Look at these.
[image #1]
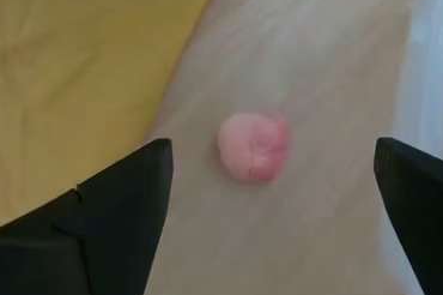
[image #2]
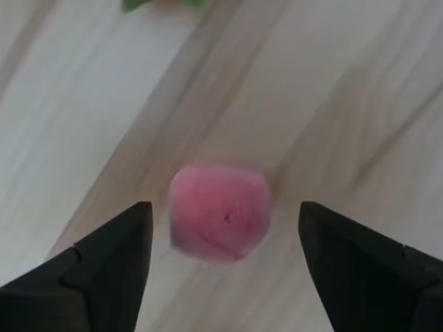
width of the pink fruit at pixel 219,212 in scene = 0.031 m.
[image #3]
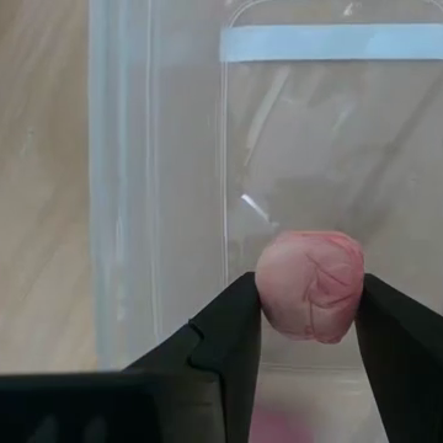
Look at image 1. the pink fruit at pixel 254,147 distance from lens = 0.153 m.
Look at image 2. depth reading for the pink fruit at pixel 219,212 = 0.103 m.
